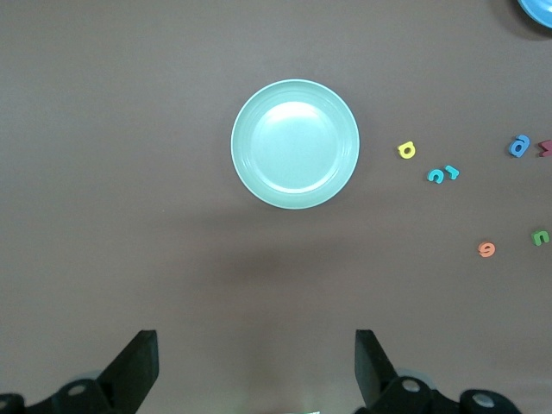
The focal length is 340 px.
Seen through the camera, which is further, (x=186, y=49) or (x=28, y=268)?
(x=28, y=268)

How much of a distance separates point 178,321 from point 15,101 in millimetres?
444

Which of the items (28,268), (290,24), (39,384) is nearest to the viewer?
(290,24)

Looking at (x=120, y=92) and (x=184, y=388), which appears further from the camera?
(x=184, y=388)

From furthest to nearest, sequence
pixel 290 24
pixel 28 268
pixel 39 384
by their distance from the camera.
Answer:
pixel 39 384
pixel 28 268
pixel 290 24

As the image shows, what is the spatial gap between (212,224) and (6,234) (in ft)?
1.155

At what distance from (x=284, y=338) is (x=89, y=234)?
390 mm

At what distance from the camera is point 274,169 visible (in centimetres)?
54.0

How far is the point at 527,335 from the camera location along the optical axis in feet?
2.050

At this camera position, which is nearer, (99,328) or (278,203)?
(278,203)

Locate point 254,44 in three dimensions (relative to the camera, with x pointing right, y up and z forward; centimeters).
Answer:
(-3.7, 25.3, 50.6)

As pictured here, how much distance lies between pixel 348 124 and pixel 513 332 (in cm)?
50.5

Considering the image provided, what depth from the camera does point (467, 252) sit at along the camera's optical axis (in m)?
0.586

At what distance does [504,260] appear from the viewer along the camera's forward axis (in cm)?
59.0

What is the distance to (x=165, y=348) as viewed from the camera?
616 millimetres

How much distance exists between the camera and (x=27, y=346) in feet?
2.004

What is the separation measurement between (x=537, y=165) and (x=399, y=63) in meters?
0.292

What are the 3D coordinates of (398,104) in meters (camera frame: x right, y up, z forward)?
(0.190, 0.168, 0.528)

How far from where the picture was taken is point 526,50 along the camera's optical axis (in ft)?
1.685

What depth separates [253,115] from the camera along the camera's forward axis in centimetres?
51.3

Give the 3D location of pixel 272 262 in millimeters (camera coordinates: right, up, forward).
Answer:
(-11, -90, 583)

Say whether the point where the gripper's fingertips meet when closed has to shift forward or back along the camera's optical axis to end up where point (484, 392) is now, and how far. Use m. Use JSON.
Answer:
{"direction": "back", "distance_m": 0.065}

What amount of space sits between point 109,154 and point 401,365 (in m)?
0.644

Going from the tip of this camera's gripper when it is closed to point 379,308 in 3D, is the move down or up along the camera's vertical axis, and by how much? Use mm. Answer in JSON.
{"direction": "down", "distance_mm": 115}

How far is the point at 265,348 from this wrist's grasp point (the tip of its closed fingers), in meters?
0.495

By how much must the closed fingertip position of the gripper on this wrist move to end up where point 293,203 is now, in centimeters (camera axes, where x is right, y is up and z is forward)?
(3.5, 7.3, 37.8)

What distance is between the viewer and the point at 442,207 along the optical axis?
0.567m
